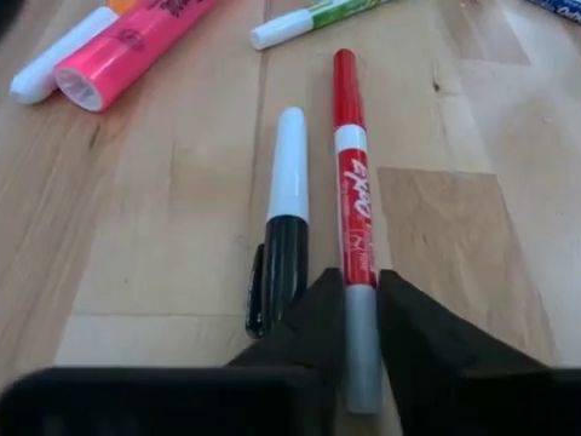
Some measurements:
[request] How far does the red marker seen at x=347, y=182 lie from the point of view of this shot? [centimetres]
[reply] Its depth is about 12.1 centimetres.
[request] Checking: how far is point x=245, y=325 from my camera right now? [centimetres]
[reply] Maybe 10.5 centimetres.
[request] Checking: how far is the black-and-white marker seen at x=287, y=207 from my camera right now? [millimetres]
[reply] 114 millimetres.
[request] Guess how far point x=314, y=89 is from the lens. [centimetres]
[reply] The camera is 16.1 centimetres from point x=314, y=89.
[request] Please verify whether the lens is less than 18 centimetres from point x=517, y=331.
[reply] Yep
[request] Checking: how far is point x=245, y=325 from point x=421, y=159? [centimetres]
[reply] Straight line: 8.8 centimetres.
